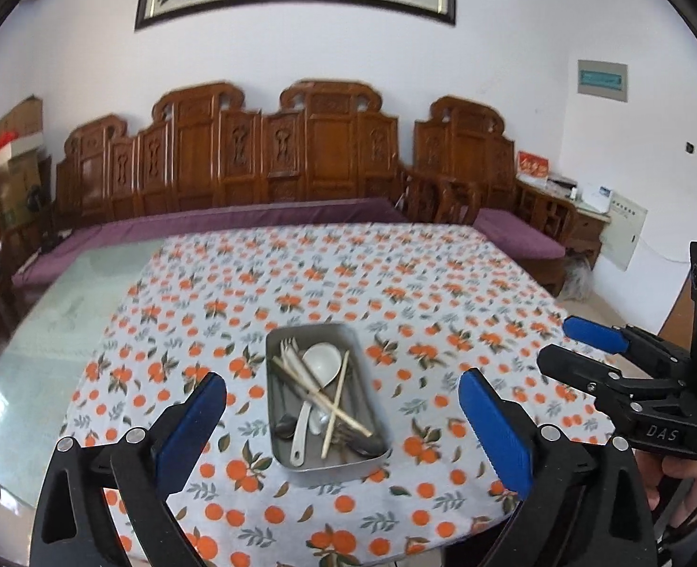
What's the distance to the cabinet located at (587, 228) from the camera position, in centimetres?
About 130.1 cm from the camera.
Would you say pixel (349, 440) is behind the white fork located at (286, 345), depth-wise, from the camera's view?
No
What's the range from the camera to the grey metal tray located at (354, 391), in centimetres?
Approximately 37.0 cm.
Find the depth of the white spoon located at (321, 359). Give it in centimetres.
Estimated at 38.9 cm.
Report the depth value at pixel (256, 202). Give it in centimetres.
137.9 cm from the camera.
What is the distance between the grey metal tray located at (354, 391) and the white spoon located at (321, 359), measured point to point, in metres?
My estimate is 0.063 m.
